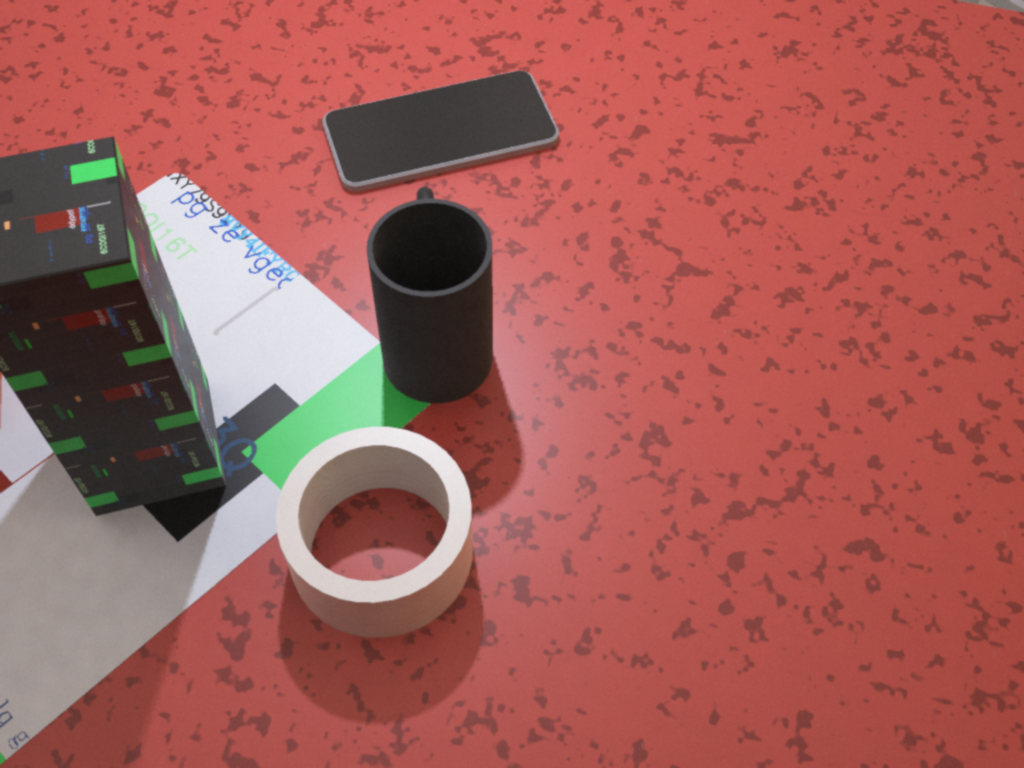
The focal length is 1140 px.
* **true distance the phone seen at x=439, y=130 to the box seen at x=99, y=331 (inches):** 13.4
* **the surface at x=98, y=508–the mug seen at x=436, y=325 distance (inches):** 8.2
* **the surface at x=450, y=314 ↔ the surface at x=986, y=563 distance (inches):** 12.5
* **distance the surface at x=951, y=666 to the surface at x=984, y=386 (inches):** 7.1
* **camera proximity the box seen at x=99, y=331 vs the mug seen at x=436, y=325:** box
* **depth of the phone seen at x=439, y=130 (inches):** 30.5
